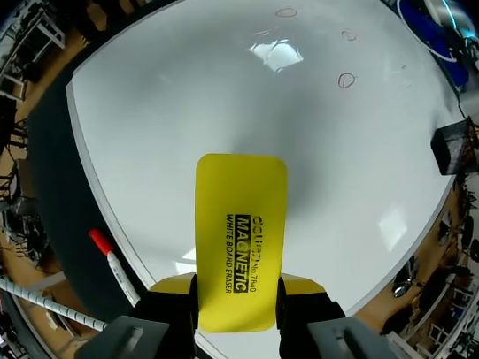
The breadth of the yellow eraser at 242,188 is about 4 cm.
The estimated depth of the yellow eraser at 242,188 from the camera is 9 cm.
